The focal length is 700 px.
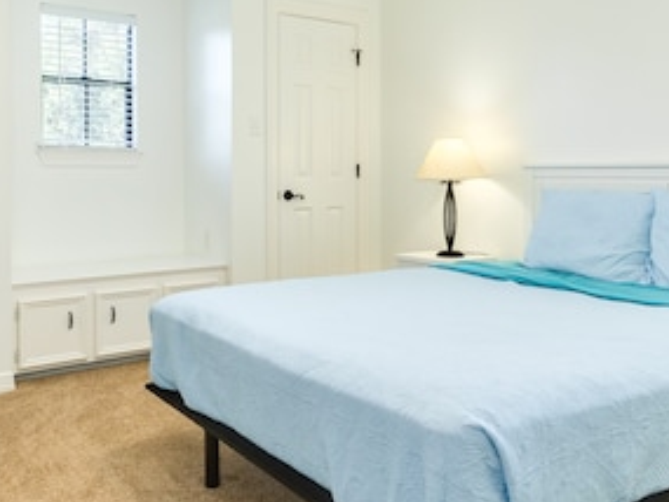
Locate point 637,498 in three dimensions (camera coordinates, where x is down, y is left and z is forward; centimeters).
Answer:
(56, -69, 171)

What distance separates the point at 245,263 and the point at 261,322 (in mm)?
2110

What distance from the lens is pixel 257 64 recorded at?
4215 mm

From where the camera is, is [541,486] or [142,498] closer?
[541,486]

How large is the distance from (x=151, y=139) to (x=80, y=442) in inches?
90.0

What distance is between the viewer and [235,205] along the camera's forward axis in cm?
423

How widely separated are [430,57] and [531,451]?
11.0 feet

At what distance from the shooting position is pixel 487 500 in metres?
1.43

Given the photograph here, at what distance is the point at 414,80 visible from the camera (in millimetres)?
4557

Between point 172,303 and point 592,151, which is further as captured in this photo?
point 592,151

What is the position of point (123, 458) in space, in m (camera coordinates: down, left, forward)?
(0.78, 0.81, 2.76)

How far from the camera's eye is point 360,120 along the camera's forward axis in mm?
4759

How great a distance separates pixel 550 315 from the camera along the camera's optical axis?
234 centimetres

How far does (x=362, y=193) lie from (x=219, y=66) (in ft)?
4.25

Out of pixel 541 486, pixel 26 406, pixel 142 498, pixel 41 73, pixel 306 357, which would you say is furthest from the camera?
pixel 41 73

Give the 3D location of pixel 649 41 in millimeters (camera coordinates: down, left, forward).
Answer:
(-988, -1462, 3247)

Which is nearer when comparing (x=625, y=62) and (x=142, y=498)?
(x=142, y=498)

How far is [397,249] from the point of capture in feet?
15.8

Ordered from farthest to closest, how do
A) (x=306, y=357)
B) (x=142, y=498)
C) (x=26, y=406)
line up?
(x=26, y=406), (x=142, y=498), (x=306, y=357)

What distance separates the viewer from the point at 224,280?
4.31m

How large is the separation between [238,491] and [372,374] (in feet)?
3.35

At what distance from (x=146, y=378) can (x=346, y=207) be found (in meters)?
1.74

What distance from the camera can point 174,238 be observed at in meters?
4.76
